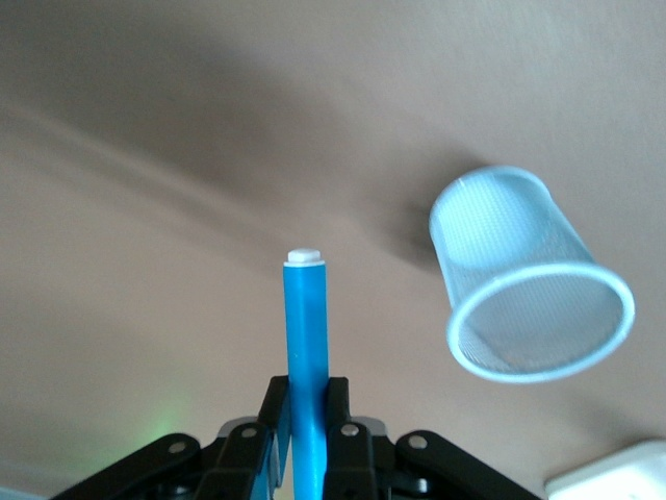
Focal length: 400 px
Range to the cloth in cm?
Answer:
No cloth in view
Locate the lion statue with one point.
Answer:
No lion statue in this image
